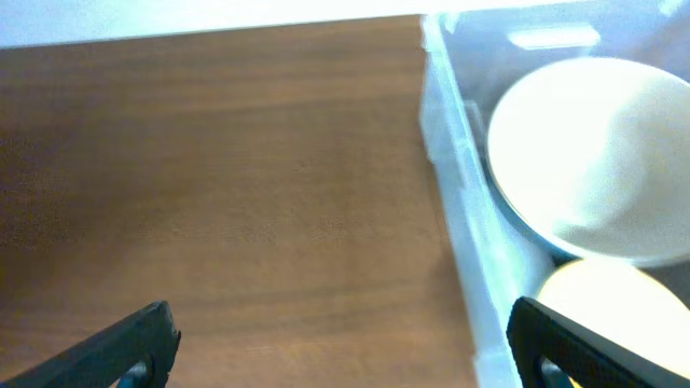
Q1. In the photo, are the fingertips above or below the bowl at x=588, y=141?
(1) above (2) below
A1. 2

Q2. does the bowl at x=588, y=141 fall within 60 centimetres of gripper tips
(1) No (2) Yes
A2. 2

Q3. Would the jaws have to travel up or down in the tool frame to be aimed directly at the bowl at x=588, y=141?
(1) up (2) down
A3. 2

